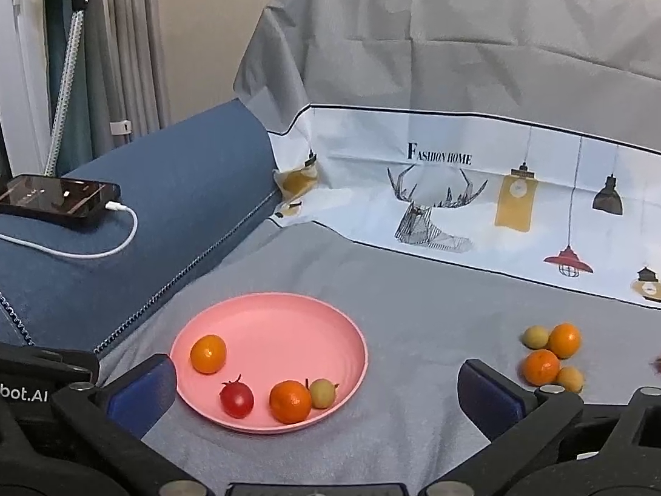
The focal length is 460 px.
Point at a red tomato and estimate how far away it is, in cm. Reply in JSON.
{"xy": [236, 394], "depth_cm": 38.4}
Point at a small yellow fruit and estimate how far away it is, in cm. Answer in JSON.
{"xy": [535, 336], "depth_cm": 45.8}
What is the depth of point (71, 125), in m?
0.85
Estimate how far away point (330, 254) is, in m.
0.63
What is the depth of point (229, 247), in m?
0.64
